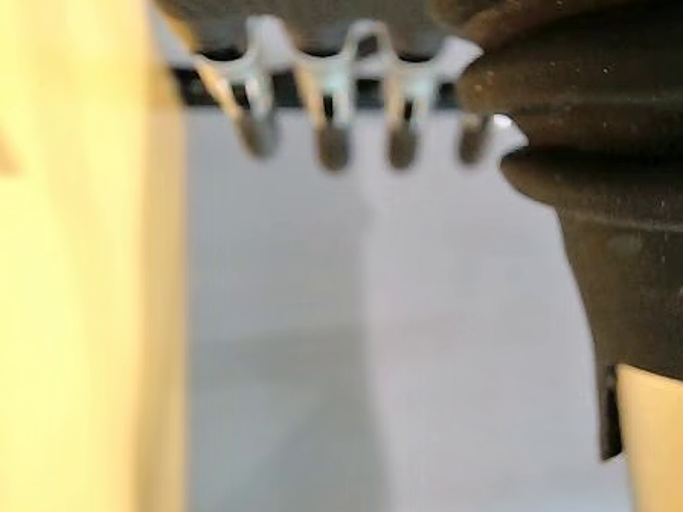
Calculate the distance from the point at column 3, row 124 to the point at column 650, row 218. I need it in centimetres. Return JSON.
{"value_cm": 18.1}

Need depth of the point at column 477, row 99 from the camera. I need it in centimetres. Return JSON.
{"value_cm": 7.7}

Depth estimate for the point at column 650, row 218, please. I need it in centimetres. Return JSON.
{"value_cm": 6.1}

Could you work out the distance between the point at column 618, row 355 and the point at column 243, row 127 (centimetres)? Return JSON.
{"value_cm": 11.7}

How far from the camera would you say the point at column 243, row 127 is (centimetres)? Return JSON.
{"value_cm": 14.4}

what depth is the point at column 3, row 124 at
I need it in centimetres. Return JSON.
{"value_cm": 15.3}

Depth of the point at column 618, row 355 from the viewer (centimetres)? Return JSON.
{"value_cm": 8.5}

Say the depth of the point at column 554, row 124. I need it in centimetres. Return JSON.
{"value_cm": 6.8}

